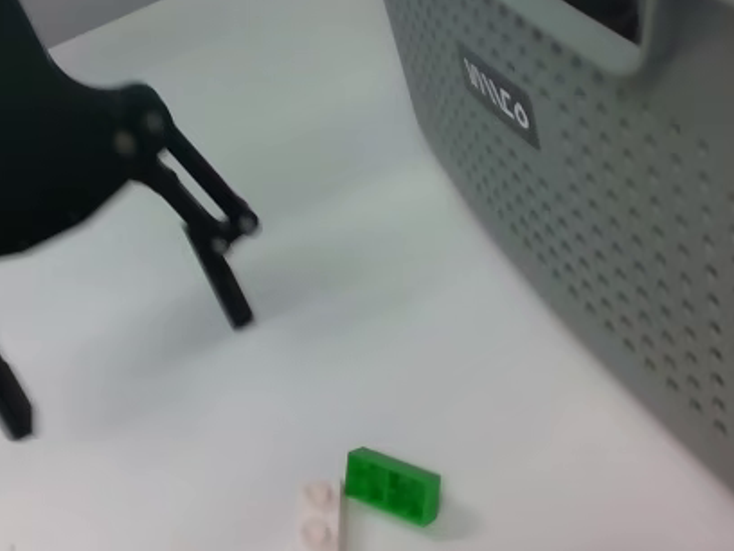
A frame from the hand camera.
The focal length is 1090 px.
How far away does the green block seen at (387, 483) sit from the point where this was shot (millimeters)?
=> 370 mm
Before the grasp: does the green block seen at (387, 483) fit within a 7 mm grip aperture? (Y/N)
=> N
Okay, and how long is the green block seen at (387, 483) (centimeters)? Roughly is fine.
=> 3 cm
